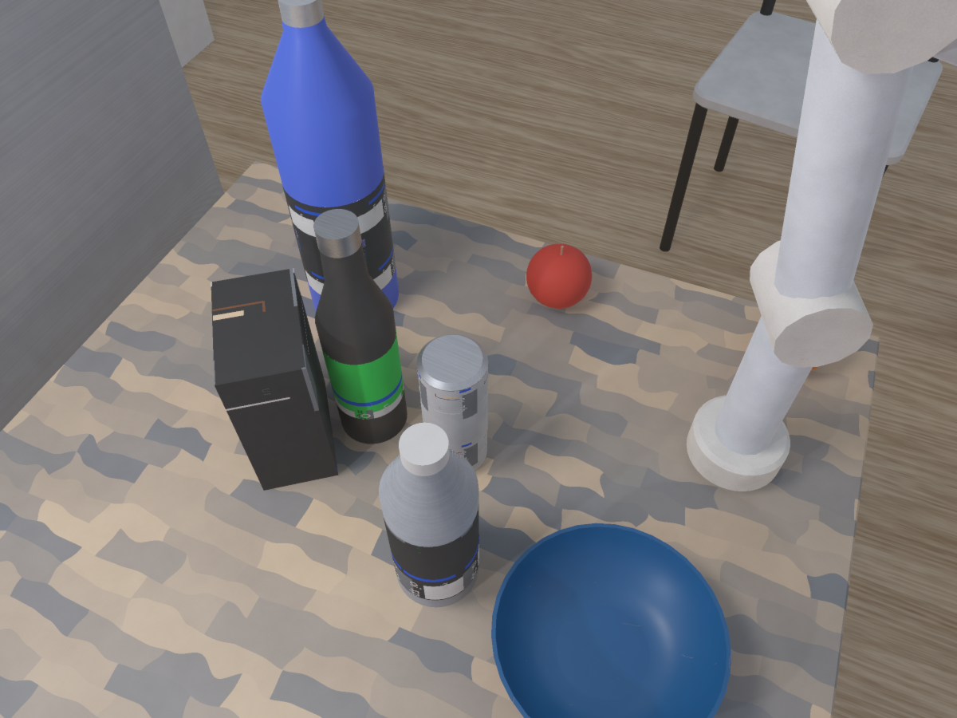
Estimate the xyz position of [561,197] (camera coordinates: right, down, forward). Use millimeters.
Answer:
(230, -446, 2117)

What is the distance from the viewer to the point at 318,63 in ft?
1.83

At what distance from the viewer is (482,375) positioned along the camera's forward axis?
559mm

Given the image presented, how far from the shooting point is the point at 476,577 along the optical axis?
0.59 metres

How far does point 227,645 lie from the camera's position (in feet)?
1.87

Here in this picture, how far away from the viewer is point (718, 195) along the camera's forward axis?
83.43 inches

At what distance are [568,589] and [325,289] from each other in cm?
29.1

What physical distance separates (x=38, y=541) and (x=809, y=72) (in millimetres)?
643

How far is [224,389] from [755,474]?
0.42 m

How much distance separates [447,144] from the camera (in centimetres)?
226.2

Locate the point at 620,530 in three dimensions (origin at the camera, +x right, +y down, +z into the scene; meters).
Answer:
(0.108, 0.130, 0.580)

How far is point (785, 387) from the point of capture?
55.3 centimetres

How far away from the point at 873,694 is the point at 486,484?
3.484 feet

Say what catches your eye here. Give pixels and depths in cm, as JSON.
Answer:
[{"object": "can", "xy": [456, 392], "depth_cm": 55.4}]

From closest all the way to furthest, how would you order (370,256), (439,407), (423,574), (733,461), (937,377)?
(423,574), (439,407), (733,461), (370,256), (937,377)

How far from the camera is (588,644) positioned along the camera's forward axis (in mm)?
566

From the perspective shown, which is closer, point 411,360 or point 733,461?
point 733,461

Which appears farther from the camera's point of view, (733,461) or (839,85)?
(733,461)
